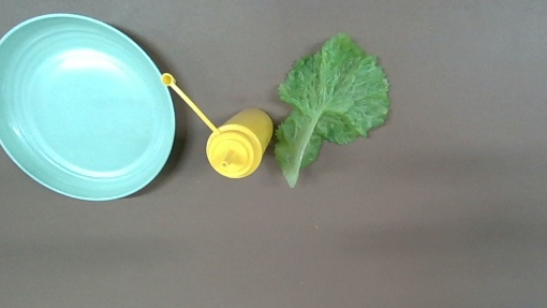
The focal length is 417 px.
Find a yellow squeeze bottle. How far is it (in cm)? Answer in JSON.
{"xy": [239, 145], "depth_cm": 34.5}
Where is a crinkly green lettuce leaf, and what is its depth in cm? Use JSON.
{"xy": [332, 98], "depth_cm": 46.2}
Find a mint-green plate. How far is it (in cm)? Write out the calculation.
Position in the image: (78, 106)
Edges: (81, 16), (81, 199)
Size in pixels = 199 - 16 = 183 px
Actual size ≈ 19.7 cm
Distance = focal length × actual size / size in pixels = 417 × 19.7 / 183 = 44.9 cm
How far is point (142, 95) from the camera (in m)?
0.465
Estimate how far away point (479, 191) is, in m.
0.530
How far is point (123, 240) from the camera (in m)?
0.528
